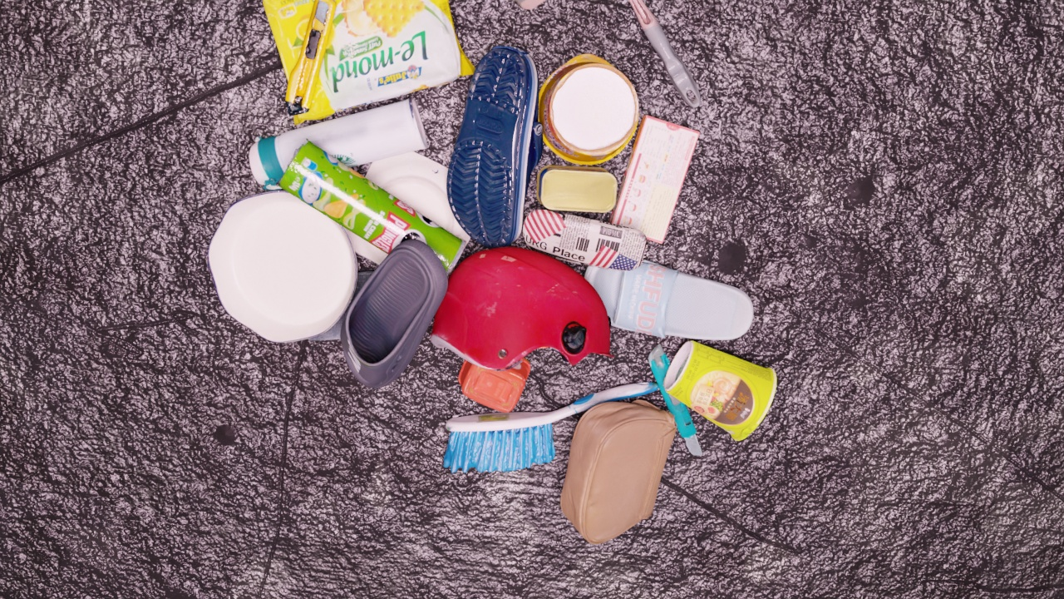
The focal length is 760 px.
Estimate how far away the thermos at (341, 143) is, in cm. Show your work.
Edges: (250, 169), (421, 123)
Physical size across the view ≈ 23.0 cm
Size in pixels = √((421 - 250)² + (169 - 123)²) = 177 px
Depth = focal length · physical size / size in pixels = 760 · 23.0 / 177 = 98.8 cm
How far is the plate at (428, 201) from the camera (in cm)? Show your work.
Edges: (350, 242), (456, 219)
Physical size across the view ≈ 14.7 cm
Size in pixels = √((456 - 350)² + (242 - 219)²) = 108 px
Depth = focal length · physical size / size in pixels = 760 · 14.7 / 108 = 103.4 cm
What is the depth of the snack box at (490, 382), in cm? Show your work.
Edges: (458, 375), (528, 375)
Physical size across the view ≈ 9.8 cm
Size in pixels = 528 - 458 = 70 px
Depth = focal length · physical size / size in pixels = 760 · 9.8 / 70 = 106.4 cm
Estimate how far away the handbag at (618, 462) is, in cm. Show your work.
Edges: (635, 400), (594, 543)
Physical size across the view ≈ 20.8 cm
Size in pixels = √((635 - 594)² + (543 - 400)²) = 149 px
Depth = focal length · physical size / size in pixels = 760 · 20.8 / 149 = 106.1 cm
